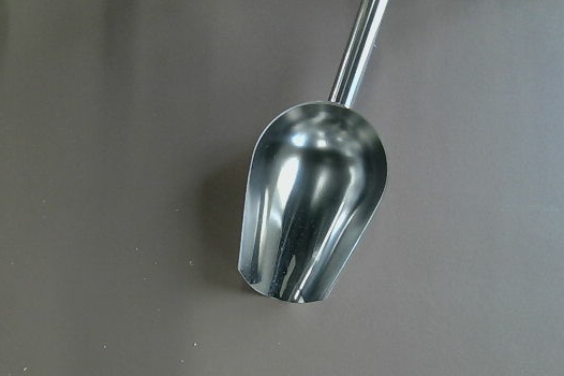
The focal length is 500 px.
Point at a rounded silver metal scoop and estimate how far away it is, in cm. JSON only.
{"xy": [320, 164], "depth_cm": 36.3}
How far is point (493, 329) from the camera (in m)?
0.381
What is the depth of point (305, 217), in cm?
36.5
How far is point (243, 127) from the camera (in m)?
0.390
